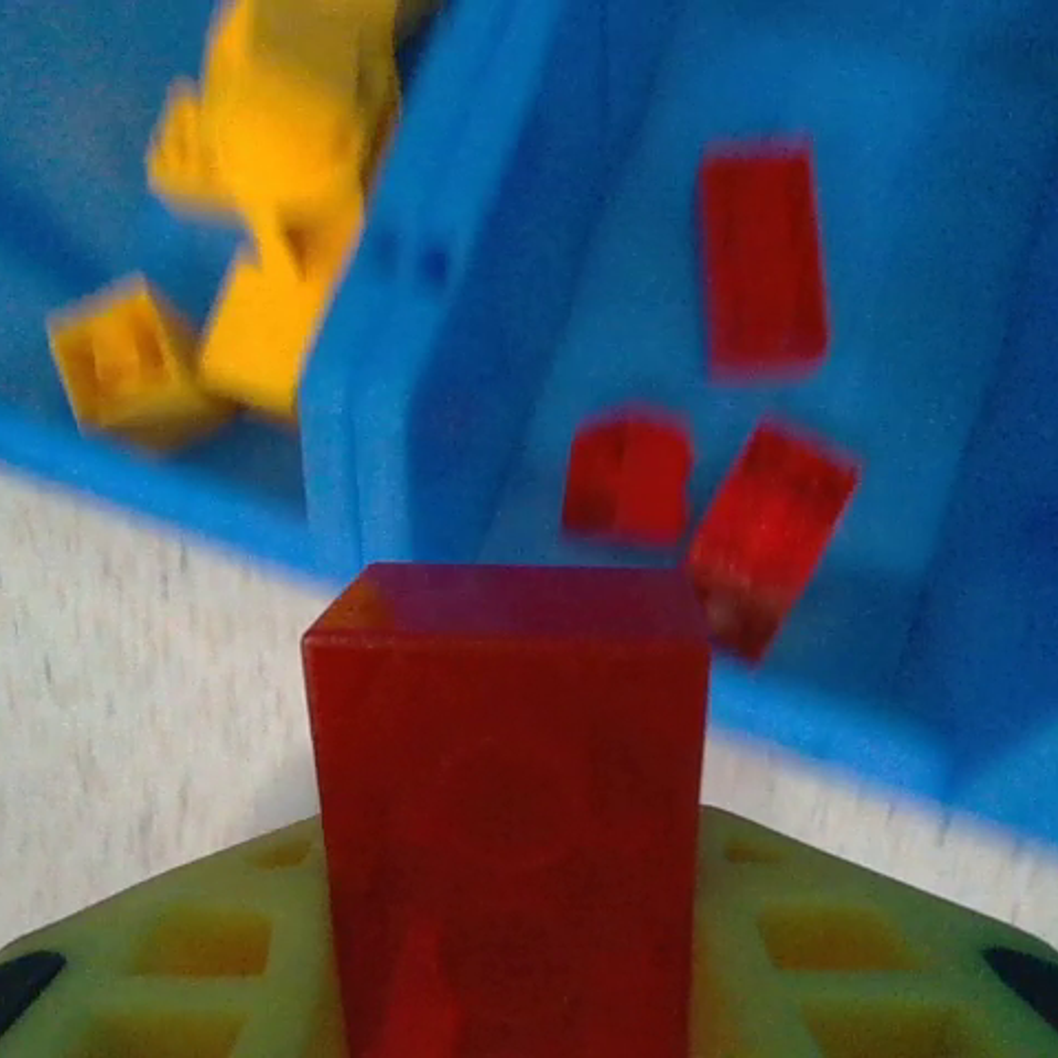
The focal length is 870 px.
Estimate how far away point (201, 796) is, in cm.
26.4
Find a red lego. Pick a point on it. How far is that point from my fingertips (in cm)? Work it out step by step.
Where the fingertips would meet: pixel (516, 858), depth ~ 9.3 cm
Red lego: pixel (508, 717), depth ~ 6.3 cm
Forward = object depth - fingertip depth = 6.3 - 9.3 = -3.0 cm
Right of the fingertips ~ -0.1 cm
Down from the fingertips ~ -2.2 cm
Distance = sqrt(forward**2 + right**2 + down**2) = sqrt((-3.0)**2 + (-0.1)**2 + (-2.2)**2) = 3.7 cm
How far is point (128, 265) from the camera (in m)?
0.289
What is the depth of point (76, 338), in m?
0.243
